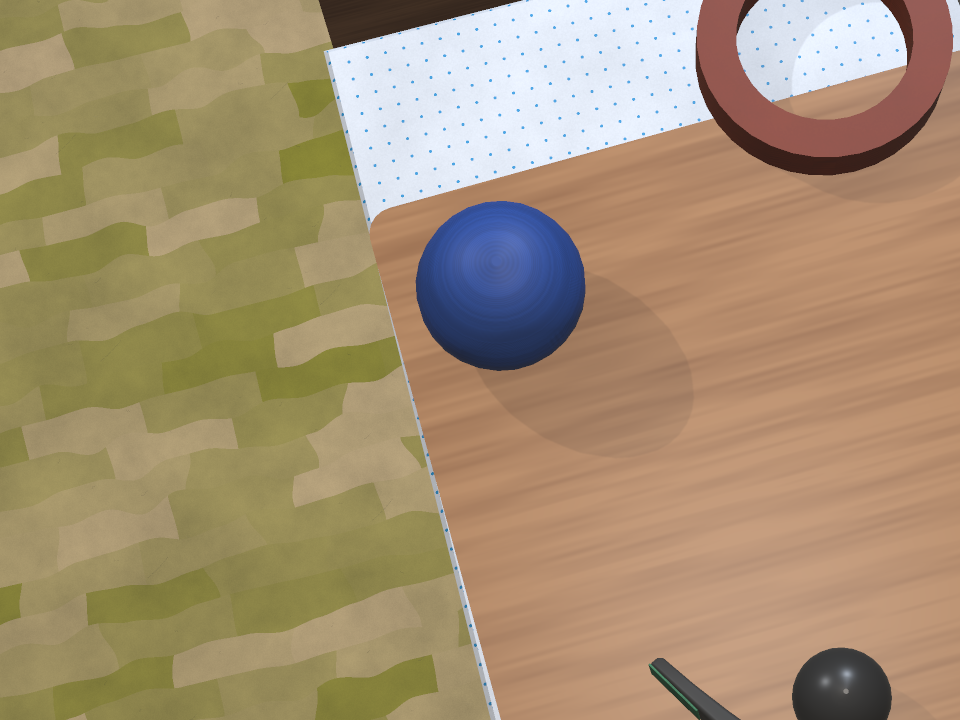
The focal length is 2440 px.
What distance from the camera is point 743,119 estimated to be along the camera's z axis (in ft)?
3.423

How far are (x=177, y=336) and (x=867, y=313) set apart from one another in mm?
1016

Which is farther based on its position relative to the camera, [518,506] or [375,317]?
[375,317]

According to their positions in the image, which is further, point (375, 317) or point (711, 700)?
point (375, 317)

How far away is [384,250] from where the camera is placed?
106.3 centimetres

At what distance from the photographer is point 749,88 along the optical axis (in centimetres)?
104.7

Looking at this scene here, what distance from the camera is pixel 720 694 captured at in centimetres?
100.6

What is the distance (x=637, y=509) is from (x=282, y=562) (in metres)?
0.925

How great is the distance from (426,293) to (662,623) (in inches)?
6.65

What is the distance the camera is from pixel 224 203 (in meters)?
1.999

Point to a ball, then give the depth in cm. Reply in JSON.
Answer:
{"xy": [841, 687], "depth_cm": 96.5}

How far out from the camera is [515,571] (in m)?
1.024

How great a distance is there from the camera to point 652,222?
41.70 inches

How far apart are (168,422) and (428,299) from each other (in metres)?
0.984

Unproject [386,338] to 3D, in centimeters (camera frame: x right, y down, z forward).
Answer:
(-7.5, -1.7, 196.2)

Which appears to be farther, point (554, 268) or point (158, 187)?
point (158, 187)

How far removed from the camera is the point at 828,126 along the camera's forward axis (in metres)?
1.040

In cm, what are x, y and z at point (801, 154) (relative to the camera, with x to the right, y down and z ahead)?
(13.7, -8.7, 103.8)
